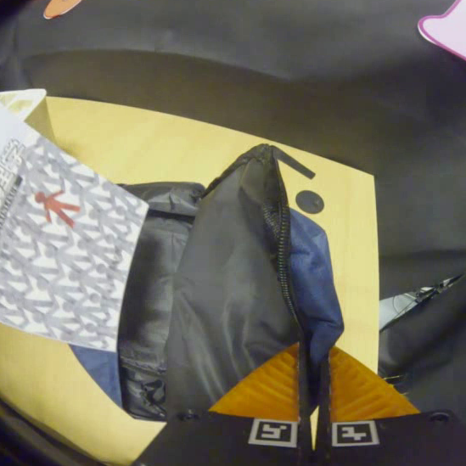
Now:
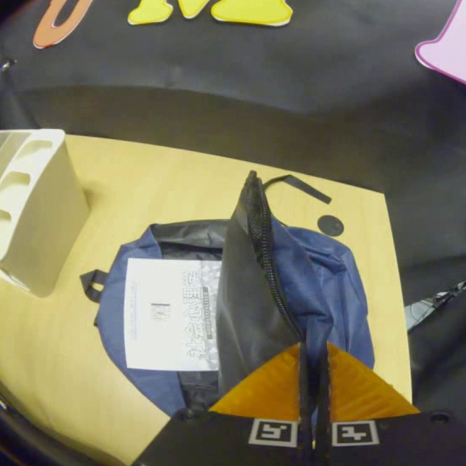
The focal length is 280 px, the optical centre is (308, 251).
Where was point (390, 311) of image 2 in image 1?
[362, 299]
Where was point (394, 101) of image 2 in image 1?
[392, 75]
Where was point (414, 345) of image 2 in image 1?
[391, 339]
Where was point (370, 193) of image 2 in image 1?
[358, 173]
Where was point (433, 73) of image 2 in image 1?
[437, 49]
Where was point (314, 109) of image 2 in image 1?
[305, 77]
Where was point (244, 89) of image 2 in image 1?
[233, 54]
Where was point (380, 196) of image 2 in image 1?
[369, 177]
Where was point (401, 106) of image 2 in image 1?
[399, 81]
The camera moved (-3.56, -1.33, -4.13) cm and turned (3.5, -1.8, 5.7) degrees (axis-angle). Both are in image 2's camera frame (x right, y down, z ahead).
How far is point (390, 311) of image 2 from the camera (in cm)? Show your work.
In image 1: (362, 299)
Lens distortion: too large to triangulate
Depth by eye ~ 48.3 cm
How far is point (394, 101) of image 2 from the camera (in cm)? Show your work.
In image 1: (392, 75)
Lens distortion: too large to triangulate
Depth by eye ~ 40.7 cm
